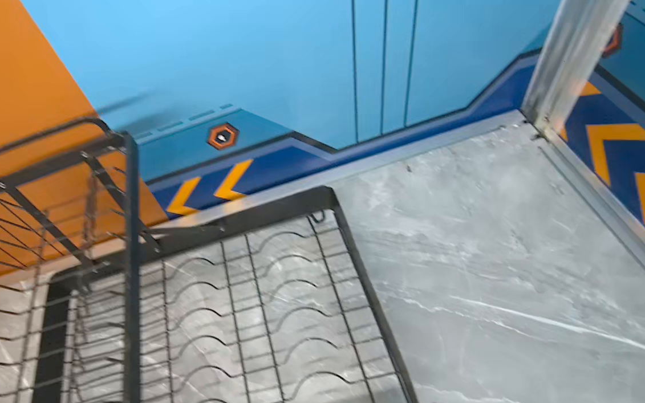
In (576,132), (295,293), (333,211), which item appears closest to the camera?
(295,293)

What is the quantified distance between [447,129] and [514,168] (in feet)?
0.34

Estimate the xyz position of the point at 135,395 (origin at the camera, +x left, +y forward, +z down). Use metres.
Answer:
(0.114, 0.214, 0.112)

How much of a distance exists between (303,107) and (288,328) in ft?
0.90

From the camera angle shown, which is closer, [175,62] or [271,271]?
[175,62]

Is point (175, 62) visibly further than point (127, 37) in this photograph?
Yes

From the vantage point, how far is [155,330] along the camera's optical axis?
0.48 meters

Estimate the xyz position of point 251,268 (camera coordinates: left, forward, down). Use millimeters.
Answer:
(98, 507, 84)

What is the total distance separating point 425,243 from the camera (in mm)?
531

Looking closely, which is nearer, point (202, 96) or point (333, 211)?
point (202, 96)

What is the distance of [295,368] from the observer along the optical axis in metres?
0.45

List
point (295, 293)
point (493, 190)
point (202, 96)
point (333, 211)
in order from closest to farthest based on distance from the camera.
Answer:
point (202, 96) < point (295, 293) < point (333, 211) < point (493, 190)

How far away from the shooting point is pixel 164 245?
1.647 feet

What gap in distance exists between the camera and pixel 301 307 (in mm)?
484

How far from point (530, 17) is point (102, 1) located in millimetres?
507

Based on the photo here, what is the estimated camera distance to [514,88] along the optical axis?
0.64 m

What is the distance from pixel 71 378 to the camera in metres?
0.45

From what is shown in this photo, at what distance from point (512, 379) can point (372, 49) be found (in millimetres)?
372

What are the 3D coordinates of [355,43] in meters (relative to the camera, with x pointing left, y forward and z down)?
(-0.034, 0.488, -0.178)

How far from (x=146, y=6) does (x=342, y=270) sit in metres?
0.36

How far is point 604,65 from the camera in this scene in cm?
56.5

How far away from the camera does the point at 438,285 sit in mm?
500

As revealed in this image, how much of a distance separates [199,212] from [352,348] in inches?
12.40
